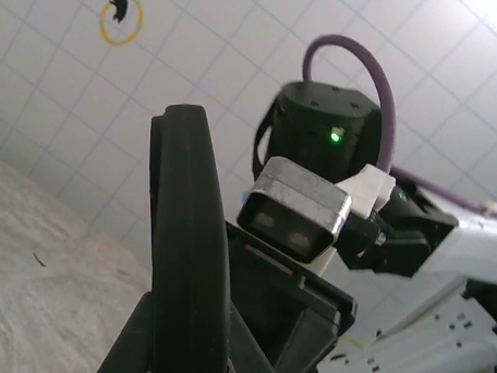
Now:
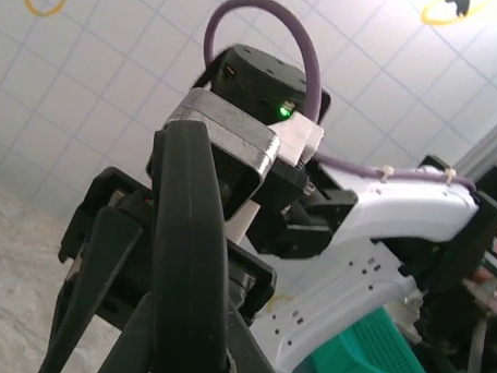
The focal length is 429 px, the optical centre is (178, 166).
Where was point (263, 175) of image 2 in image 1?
moved
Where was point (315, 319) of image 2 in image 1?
[393, 369]
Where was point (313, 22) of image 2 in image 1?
[388, 54]
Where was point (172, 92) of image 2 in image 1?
[239, 121]
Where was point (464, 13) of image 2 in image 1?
out of view
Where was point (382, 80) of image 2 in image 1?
[461, 115]
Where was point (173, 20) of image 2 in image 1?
[244, 50]
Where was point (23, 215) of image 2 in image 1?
[87, 237]
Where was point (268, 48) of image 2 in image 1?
[340, 80]
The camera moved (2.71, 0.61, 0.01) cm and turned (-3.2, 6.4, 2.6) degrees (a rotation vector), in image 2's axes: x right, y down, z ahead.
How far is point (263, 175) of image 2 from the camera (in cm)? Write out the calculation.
In image 1: it moved, so can't triangulate
Estimated depth ≈ 15.8 cm
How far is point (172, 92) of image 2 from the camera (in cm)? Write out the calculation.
In image 1: (239, 121)
Lens distortion: small
Without the rotation = (239, 121) rotated by (3.2, -6.4, -2.6) degrees = (188, 95)
Parallax in x = 188 - 172 = 16 px
Pixels from centre = 188 - 178 = 10 px
Depth = (focal length · move right - pixels from centre · move ahead) / parallax = (429 · 2.71 - 10 · 0.01) / 16 = (1162.59 - 0.1) / 16 = 1162.49 / 16 = 72.7 cm
